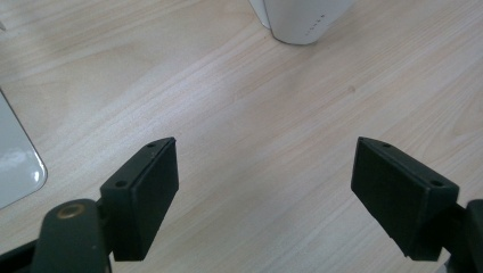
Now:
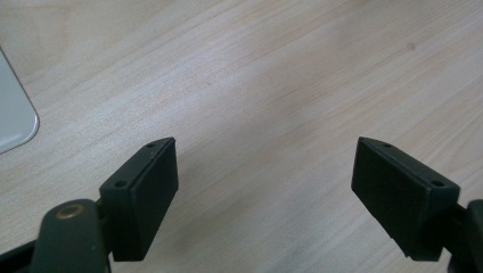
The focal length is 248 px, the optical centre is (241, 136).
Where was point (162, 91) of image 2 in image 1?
[142, 142]
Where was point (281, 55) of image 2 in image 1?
[239, 105]
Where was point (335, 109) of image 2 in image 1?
[286, 147]
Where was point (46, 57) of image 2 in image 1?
[51, 122]
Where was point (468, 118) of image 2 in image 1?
[403, 147]
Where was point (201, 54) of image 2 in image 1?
[173, 110]
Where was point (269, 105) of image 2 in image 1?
[230, 147]
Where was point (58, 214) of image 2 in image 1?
on the gripper
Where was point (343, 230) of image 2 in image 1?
[294, 247]
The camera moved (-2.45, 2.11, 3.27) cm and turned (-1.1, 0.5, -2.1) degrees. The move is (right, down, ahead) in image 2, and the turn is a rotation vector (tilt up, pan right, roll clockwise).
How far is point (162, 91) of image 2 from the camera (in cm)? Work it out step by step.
Match in image 1: (142, 142)
Lens distortion: small
Without the rotation = (142, 142) rotated by (1.1, -0.5, 2.1) degrees = (139, 134)
Disparity in y = 134 − 91 = 43 px
Pixels from centre = 134 − 136 = -2 px
Depth = (focal length × move down − pixels from centre × move ahead) ÷ disparity = (248 × 2.11 − (-2) × 3.27) ÷ 43 = (523.28 − (-6.54)) ÷ 43 = 529.82 ÷ 43 = 12.3 cm
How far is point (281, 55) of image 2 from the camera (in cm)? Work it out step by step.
Match in image 1: (239, 105)
Lens distortion: small
Without the rotation = (239, 105) rotated by (1.1, -0.5, 2.1) degrees = (238, 100)
Disparity in y = 100 − 55 = 45 px
Pixels from centre = 100 − 136 = -36 px
Depth = (focal length × move down − pixels from centre × move ahead) ÷ disparity = (248 × 2.11 − (-36) × 3.27) ÷ 45 = (523.28 − (-117.72)) ÷ 45 = 641 ÷ 45 = 14.2 cm
